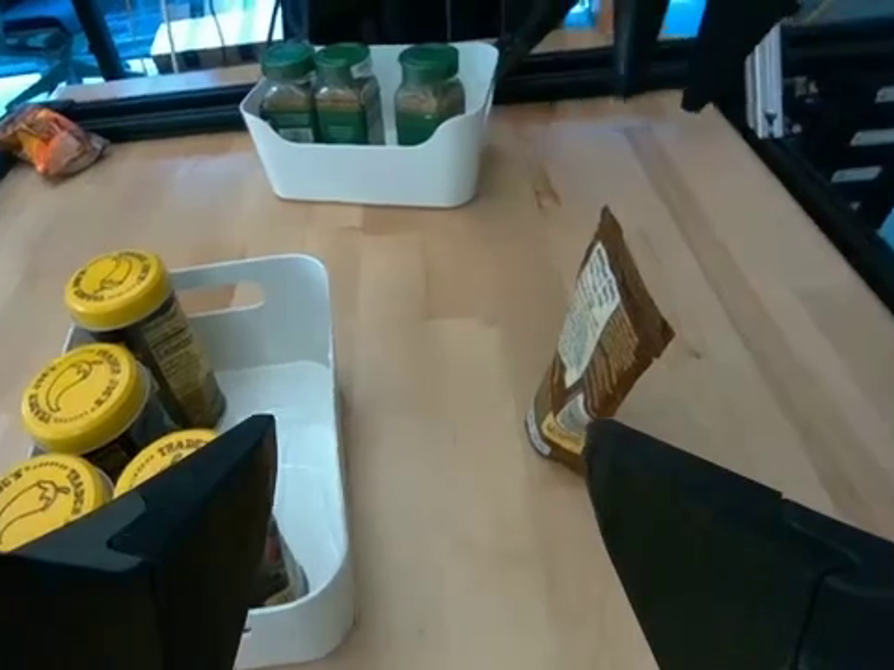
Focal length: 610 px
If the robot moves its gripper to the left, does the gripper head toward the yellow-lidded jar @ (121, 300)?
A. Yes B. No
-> A
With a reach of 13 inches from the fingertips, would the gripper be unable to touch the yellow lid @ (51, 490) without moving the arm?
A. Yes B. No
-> B
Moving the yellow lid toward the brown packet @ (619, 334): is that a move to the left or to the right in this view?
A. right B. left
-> A
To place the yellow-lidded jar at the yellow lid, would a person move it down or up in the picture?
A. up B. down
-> B
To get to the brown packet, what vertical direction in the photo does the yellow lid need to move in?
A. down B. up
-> B
